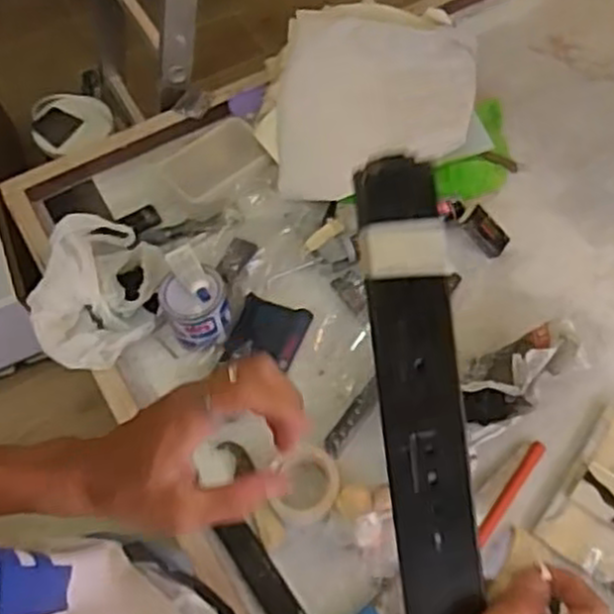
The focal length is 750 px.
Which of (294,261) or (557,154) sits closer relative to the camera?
(294,261)

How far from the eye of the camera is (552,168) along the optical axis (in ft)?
4.595

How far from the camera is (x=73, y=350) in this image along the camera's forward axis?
1158 mm

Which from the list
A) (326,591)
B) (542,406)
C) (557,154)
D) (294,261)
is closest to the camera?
(326,591)

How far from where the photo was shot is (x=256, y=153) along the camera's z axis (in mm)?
1337

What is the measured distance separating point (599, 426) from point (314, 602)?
1.611 ft

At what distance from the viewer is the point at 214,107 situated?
4.701 ft

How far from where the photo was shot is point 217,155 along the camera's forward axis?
1.367 meters

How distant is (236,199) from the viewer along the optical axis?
4.382 feet

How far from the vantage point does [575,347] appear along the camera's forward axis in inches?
42.89

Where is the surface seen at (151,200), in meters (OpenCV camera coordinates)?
(-0.283, -0.194, 1.377)

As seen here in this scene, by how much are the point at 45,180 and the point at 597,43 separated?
1.169 meters

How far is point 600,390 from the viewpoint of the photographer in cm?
116.6

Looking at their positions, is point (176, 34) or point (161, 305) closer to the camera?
point (161, 305)

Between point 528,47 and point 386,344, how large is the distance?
1.362 meters

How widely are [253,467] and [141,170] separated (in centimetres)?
60.3

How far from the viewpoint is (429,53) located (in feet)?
4.281

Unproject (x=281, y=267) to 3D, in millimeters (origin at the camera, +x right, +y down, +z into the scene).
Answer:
(-43, -67, 1284)

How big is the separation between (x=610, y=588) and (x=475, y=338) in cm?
43.5

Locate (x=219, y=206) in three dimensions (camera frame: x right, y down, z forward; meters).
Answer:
(-0.155, -0.179, 1.341)

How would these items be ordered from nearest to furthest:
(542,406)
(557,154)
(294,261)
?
(542,406) → (294,261) → (557,154)

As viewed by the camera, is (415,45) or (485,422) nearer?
(485,422)

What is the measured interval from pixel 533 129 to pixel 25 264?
0.980 metres
